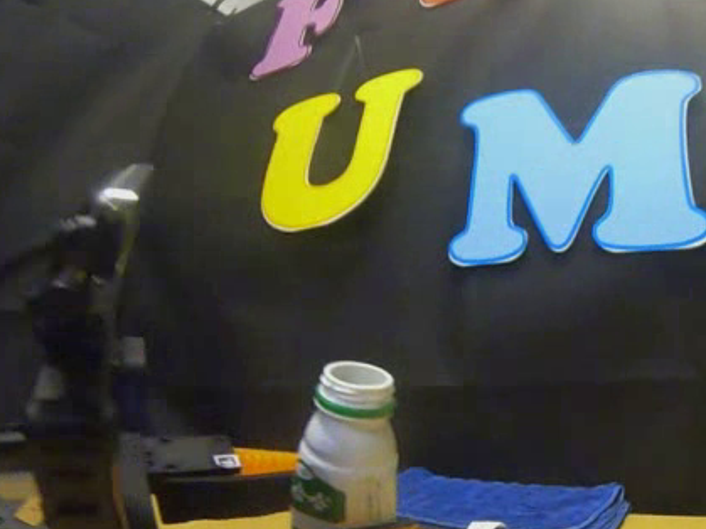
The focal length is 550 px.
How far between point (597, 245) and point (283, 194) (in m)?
0.562

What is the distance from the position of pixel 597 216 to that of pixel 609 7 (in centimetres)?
45.8

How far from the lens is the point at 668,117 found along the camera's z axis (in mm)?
618

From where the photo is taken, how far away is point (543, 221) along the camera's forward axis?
0.673m

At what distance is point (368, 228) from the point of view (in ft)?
2.760

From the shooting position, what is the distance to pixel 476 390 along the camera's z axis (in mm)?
694

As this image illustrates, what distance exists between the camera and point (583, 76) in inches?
28.31

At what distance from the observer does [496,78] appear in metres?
0.808

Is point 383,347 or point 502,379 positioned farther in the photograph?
point 383,347

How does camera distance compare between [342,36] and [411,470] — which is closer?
[411,470]

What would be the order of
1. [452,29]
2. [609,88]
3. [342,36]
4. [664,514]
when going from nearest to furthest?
[664,514] < [609,88] < [452,29] < [342,36]

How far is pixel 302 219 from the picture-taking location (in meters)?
0.915

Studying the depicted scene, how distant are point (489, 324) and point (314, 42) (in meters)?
0.861

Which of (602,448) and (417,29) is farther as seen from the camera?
(417,29)

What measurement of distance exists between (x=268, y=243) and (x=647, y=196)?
0.624 meters

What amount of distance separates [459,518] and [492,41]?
83.4cm

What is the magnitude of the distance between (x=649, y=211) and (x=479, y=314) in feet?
0.890

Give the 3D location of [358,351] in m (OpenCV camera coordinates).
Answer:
(0.007, 0.146, 0.817)

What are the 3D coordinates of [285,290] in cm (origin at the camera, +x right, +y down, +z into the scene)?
(-11.6, 4.4, 91.3)

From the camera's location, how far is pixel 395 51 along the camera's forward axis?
0.973 m

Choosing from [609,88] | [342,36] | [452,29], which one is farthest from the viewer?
[342,36]

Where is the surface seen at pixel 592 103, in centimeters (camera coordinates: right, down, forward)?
(30.9, -27.6, 69.3)

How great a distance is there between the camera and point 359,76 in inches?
39.10
